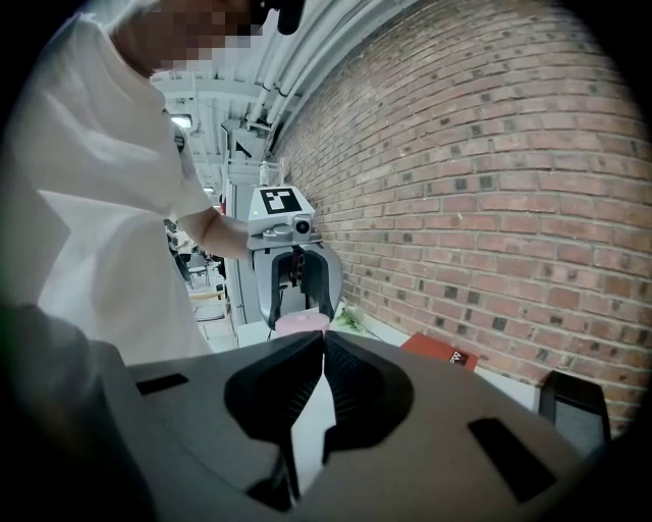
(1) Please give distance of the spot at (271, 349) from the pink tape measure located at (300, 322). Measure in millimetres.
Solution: Around 55 mm.
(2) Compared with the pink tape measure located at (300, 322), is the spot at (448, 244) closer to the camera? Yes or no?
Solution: no
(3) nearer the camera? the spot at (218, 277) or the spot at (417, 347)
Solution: The spot at (417, 347) is closest.
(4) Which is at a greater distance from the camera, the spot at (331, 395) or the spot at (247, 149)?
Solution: The spot at (247, 149) is farther.
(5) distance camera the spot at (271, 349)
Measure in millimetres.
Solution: The camera is 75 mm from the spot at (271, 349).
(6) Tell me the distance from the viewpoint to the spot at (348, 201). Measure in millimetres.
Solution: Maybe 823 mm.
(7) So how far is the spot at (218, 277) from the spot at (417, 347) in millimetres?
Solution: I get 4601 mm.
